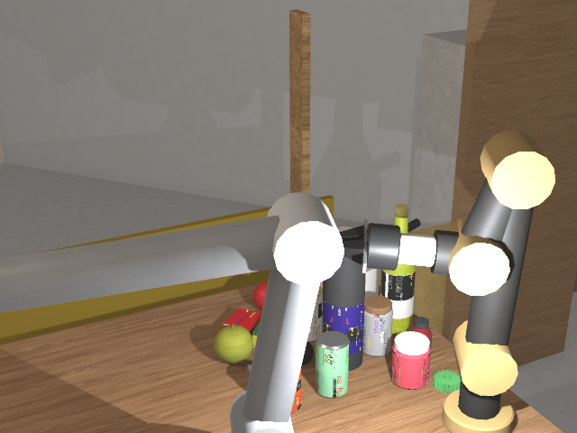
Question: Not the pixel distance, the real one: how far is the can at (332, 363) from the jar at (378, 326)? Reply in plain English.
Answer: Straight-line distance, the can at (332, 363) to the jar at (378, 326): 0.18 m.

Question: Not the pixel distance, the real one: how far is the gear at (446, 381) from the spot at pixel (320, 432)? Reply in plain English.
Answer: Straight-line distance, the gear at (446, 381) to the spot at pixel (320, 432): 0.29 m.

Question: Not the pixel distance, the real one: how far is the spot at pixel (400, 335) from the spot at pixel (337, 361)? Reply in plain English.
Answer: Straight-line distance, the spot at pixel (400, 335) to the spot at pixel (337, 361): 0.16 m.

